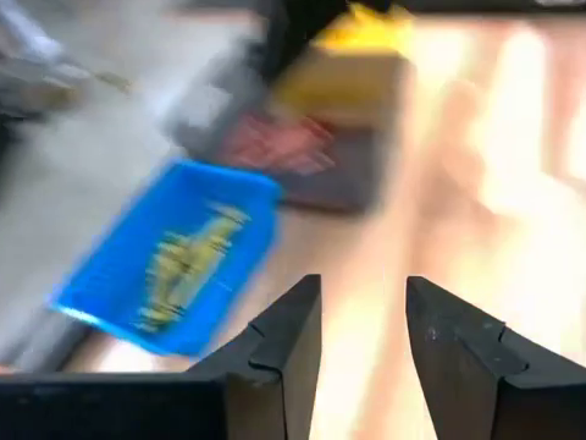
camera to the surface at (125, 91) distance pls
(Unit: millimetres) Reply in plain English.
The surface at (125, 91) sits 2484 millimetres from the camera.
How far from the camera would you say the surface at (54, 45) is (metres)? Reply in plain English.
The estimated depth of the surface at (54, 45) from the camera is 2.979 metres.
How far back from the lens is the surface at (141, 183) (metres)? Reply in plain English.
The surface at (141, 183) has a depth from the camera of 1.854 metres.
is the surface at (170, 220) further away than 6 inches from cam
yes
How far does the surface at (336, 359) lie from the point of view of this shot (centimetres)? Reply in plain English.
From where the picture was taken, the surface at (336, 359) is about 27.4 centimetres away.
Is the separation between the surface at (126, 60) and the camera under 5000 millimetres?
yes
